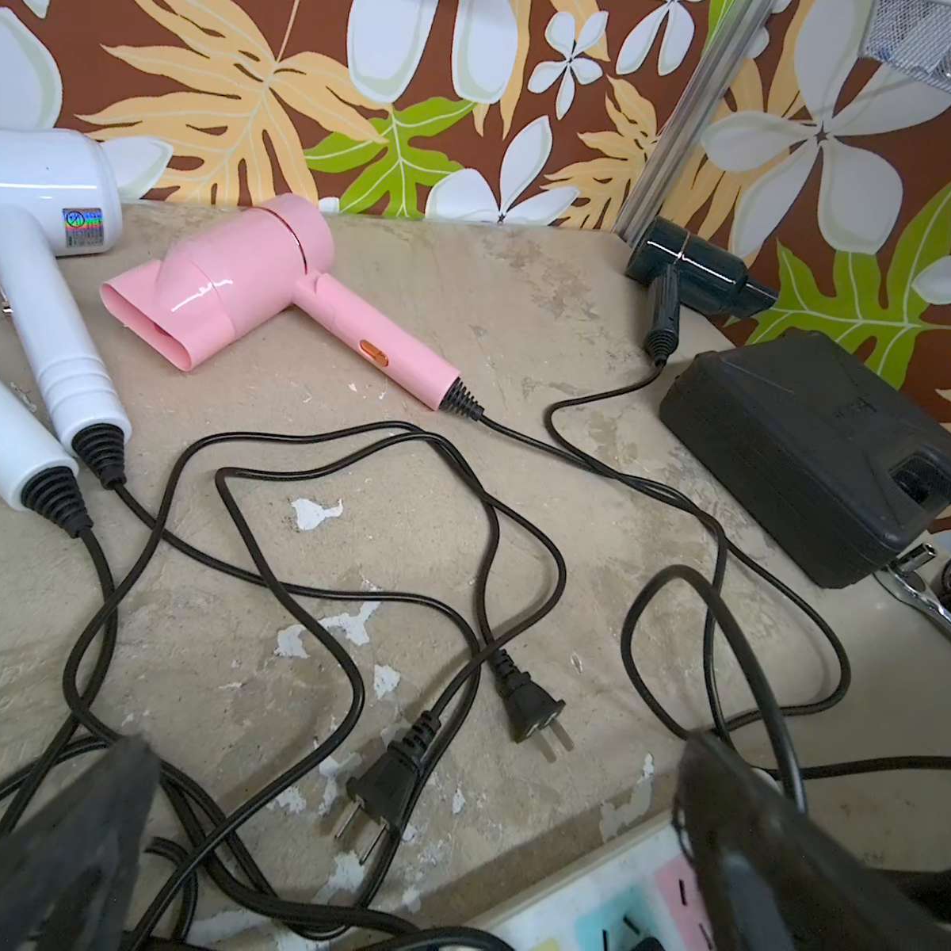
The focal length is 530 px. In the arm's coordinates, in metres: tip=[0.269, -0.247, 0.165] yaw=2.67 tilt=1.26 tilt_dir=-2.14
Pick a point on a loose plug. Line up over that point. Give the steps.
Loose plug: at (388, 782)
Spot straight below the gripper: (308, 897)
Gap right in the image ≈ 0.027 m
Gap up in the image ≈ 0.036 m
Image right, in the arm's axes = (cos(yaw), sin(yaw)) = (cos(2.67), sin(2.67)) = (-0.891, 0.454)
Image up, in the arm's axes = (-sin(yaw), cos(yaw)) = (-0.454, -0.891)
Move = gap right × image right + gap up × image up = 0.027 × (-0.891, 0.454) + 0.036 × (-0.454, -0.891) = (-0.040, -0.020) m
Target = tip + move = (0.269, -0.247) + (-0.040, -0.020) = (0.229, -0.267) m
Length of the move = √((-0.040)² + (-0.020)²) = 0.045 m
Lined up before moving (within 0.02 m)? 0.045 ≥ 0.02, so no
